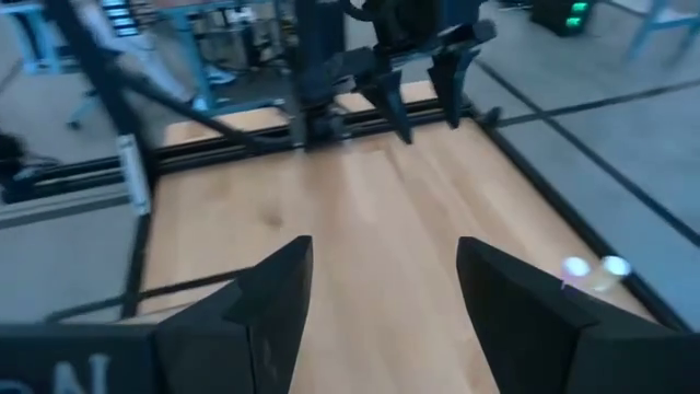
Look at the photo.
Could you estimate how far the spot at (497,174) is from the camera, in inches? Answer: 28.3
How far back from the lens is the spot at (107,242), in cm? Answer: 153.1
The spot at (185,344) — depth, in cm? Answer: 4.2
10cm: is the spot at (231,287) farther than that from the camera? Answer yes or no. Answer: No
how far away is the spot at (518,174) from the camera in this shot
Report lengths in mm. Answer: 715
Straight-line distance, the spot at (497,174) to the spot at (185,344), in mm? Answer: 751
